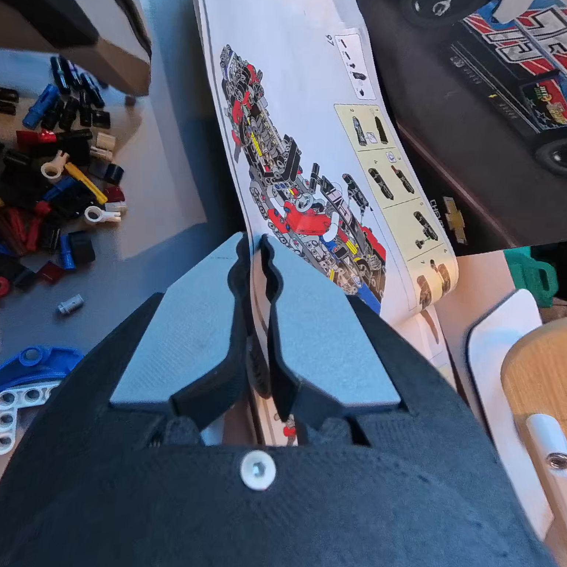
Operator: The booklet at 285,73: less than 30 cm from camera? (Y/N)
Robot: Y
Operator: does the surface at 293,185 exceed 9 cm in distance from the camera
(Y/N)
Robot: Y
Operator: Depth-wise, which is further back, the surface at 512,270 or the surface at 321,192?
Robot: The surface at 512,270
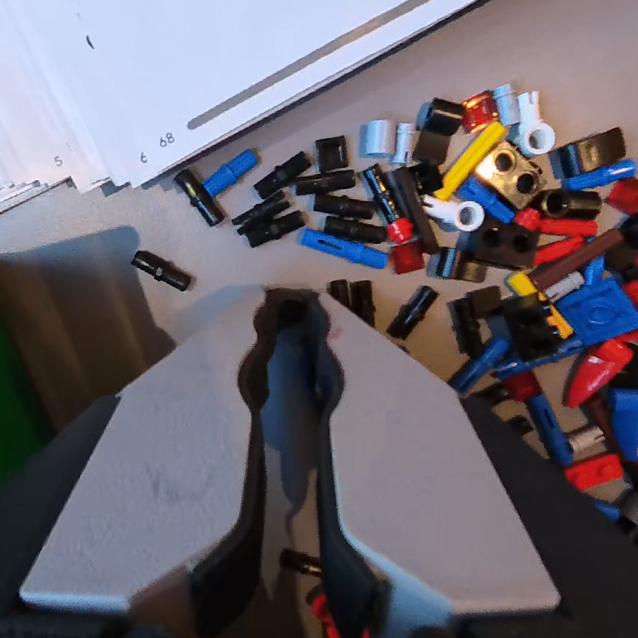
Operator: The surface at 91,210: less than 8.1 cm from camera? (Y/N)
Robot: N
Operator: does the surface at 20,120 exceed 21 cm in distance from the camera
(Y/N)
Robot: N
Operator: Depth-wise, which is further back, the surface at 436,91 or the surface at 332,594?
Robot: The surface at 436,91
